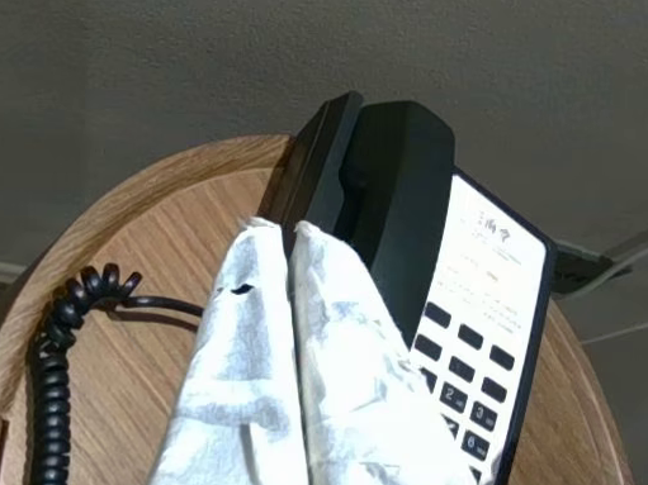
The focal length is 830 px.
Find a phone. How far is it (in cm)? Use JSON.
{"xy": [373, 184], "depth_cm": 36.1}
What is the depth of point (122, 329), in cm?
36.4
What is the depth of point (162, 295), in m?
0.378
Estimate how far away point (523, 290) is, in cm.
42.2
